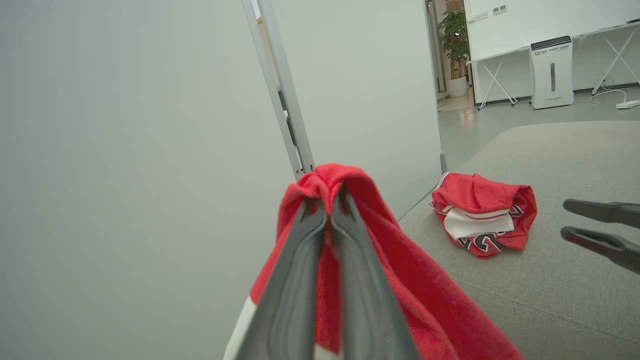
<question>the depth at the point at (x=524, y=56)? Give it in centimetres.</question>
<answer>299.0 centimetres</answer>
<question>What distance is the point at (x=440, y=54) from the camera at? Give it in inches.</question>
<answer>177.1 inches</answer>
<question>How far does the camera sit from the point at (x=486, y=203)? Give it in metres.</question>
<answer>0.401 metres</answer>
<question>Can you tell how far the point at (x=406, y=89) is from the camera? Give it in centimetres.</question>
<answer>111.3 centimetres</answer>
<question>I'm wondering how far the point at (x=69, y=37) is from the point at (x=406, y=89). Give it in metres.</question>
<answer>1.103 metres</answer>
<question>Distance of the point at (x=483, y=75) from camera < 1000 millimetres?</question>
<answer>nope</answer>
